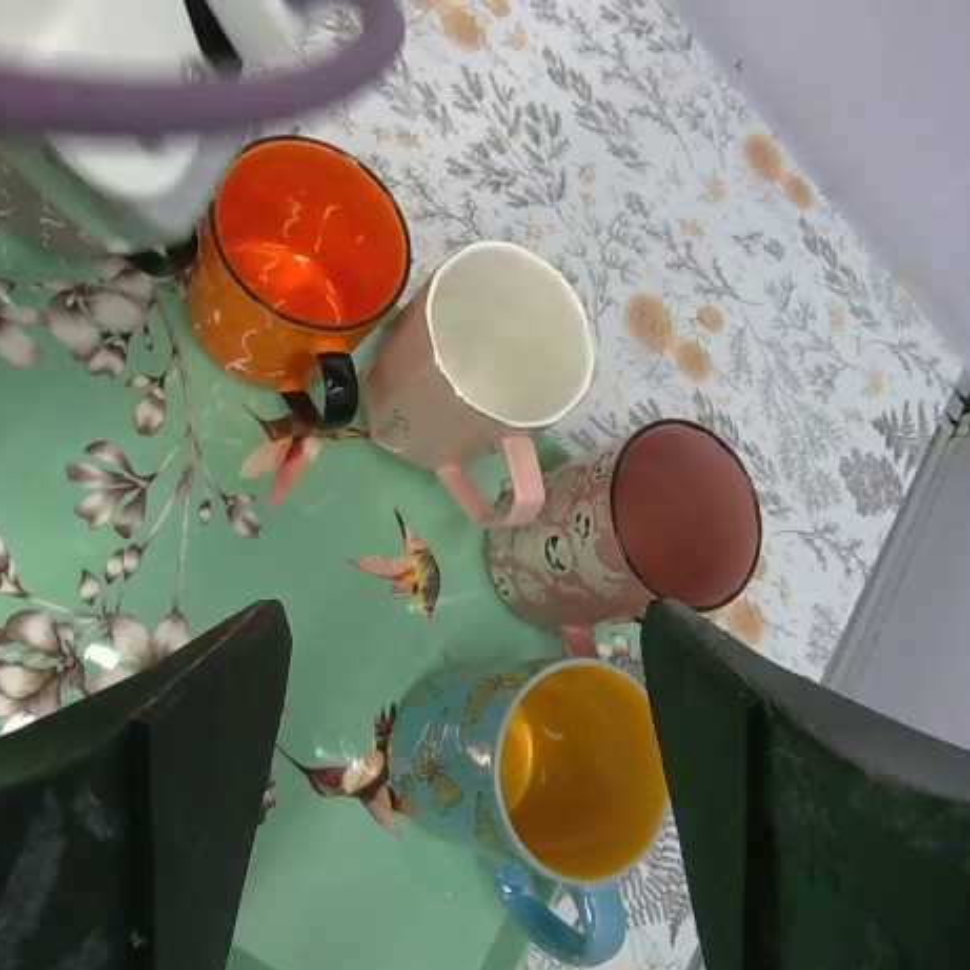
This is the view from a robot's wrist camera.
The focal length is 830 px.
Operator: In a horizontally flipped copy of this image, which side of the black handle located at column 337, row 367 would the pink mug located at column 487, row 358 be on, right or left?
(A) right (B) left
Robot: B
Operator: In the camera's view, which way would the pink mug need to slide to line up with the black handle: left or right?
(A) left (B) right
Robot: A
